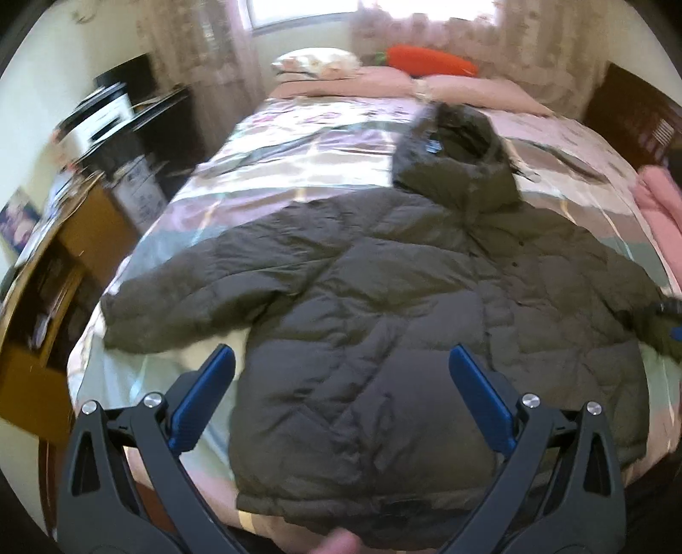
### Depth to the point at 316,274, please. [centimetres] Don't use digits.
Thirty-five centimetres.

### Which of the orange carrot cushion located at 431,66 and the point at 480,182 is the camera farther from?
The orange carrot cushion located at 431,66.

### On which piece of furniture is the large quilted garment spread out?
The large quilted garment is spread out on the bed.

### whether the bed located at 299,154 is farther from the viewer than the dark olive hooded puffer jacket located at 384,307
Yes.

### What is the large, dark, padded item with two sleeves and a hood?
Jacket

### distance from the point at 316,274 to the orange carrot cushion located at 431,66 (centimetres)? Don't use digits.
One hundred thirty-one centimetres.

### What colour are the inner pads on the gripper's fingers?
Blue

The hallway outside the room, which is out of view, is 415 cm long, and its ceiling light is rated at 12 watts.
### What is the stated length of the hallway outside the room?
The stated length of the hallway is 415 cm.

